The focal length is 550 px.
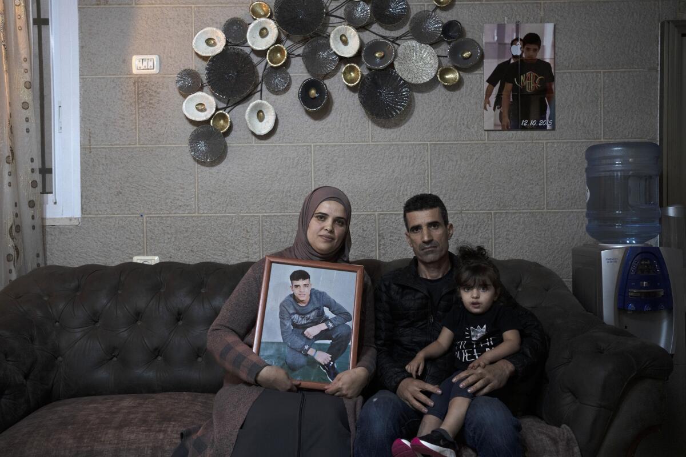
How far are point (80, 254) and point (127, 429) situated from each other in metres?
1.36

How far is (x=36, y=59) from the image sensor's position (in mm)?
2920

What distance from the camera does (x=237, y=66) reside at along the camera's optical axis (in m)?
2.82

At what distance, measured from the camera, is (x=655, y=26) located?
9.36ft

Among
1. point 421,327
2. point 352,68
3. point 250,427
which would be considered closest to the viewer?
point 250,427

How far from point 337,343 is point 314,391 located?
0.18 m

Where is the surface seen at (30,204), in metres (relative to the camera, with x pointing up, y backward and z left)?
(0.12, -2.78, 1.58)

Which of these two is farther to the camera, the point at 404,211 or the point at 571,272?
the point at 571,272

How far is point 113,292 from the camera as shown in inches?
95.1

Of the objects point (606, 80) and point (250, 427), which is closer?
point (250, 427)

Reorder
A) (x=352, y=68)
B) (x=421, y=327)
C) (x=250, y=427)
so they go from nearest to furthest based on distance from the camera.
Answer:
1. (x=250, y=427)
2. (x=421, y=327)
3. (x=352, y=68)

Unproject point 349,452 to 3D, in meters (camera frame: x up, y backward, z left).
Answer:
(-0.69, -1.71, -0.02)

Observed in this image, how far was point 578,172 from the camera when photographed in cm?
288

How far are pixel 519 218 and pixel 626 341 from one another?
117 cm

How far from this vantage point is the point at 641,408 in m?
1.68

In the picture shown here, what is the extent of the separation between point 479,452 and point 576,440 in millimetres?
319

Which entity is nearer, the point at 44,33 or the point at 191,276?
the point at 191,276

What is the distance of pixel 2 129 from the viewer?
260cm

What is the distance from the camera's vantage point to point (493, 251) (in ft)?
9.50

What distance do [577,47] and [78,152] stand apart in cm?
268

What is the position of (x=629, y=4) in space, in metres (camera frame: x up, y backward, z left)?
(1.16, -2.85, -1.49)

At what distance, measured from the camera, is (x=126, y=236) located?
291 centimetres

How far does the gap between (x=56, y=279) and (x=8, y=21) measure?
1.31 meters
